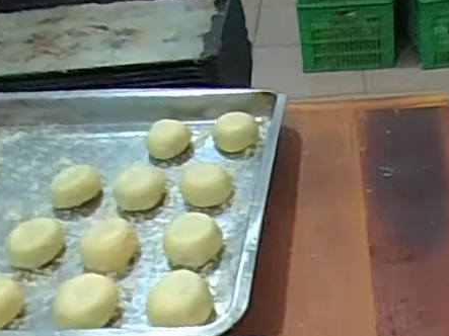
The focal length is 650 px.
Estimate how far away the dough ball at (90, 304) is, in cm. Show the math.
Edge pixels: (54, 300), (120, 300)
Physical size ~ 5.6 cm
Apparent size = 120 - 54 = 66 px
Distance from the camera = focal length * physical size / apparent size = 650 * 5.6 / 66 = 55.2 cm
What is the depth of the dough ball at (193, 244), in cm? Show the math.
Edge pixels: (163, 240), (223, 240)
Physical size ~ 5.7 cm
Apparent size = 223 - 163 = 60 px
Distance from the camera = focal length * physical size / apparent size = 650 * 5.7 / 60 = 61.8 cm
